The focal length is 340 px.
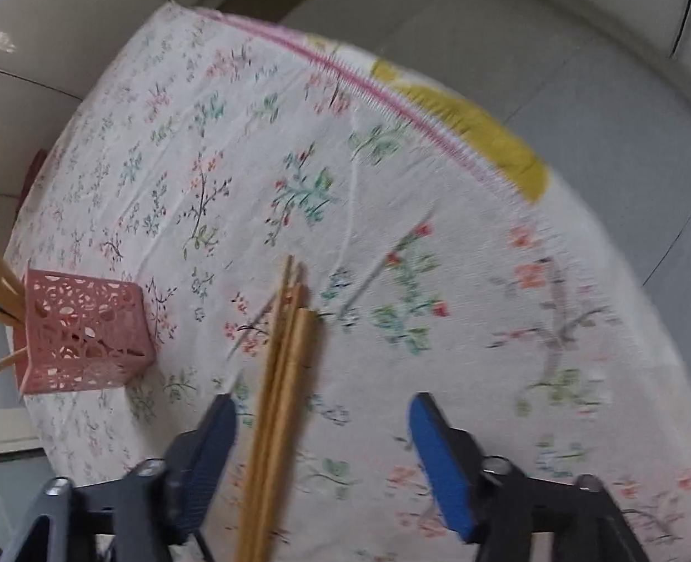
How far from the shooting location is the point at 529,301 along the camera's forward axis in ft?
0.39

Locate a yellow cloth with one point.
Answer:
(489, 138)

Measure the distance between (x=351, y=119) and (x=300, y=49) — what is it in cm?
8.1

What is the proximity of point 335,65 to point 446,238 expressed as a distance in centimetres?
12.3

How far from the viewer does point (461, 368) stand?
129 millimetres

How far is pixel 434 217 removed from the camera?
13.9 centimetres

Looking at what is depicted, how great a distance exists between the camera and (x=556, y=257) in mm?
114

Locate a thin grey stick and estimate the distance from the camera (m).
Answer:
(377, 270), 0.151 m

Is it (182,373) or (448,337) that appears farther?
(182,373)

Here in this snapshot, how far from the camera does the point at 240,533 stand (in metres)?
0.16

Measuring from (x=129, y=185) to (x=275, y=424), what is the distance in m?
0.26

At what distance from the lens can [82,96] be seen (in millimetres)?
693

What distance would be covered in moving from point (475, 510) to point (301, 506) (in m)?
0.12

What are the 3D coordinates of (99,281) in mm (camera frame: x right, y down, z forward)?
(-179, -4, 204)

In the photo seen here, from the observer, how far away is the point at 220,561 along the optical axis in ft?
0.57

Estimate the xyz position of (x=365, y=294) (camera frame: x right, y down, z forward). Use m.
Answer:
(0.009, 0.006, 0.153)

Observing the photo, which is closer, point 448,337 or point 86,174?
point 448,337

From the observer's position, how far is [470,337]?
0.423 ft
